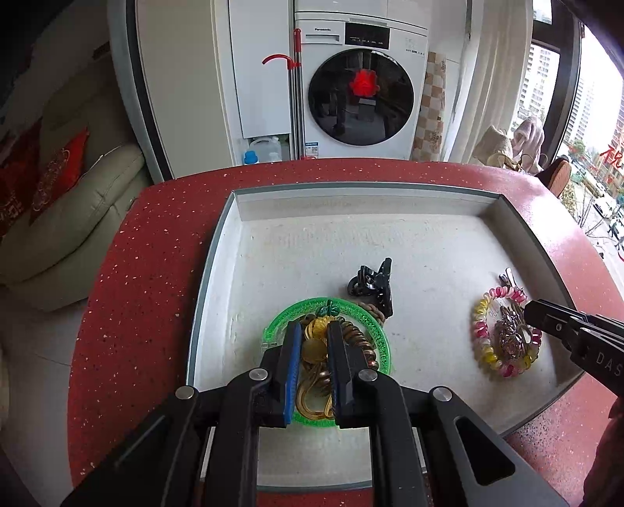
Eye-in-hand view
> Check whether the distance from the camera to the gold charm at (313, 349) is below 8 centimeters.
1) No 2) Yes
1) No
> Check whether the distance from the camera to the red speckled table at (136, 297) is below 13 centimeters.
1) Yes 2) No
2) No
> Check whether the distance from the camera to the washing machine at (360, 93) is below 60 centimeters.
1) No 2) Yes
1) No
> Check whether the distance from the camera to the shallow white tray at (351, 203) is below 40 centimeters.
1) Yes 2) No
1) Yes
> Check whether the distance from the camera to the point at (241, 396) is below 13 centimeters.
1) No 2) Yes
2) Yes
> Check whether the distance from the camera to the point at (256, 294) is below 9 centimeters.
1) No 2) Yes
1) No
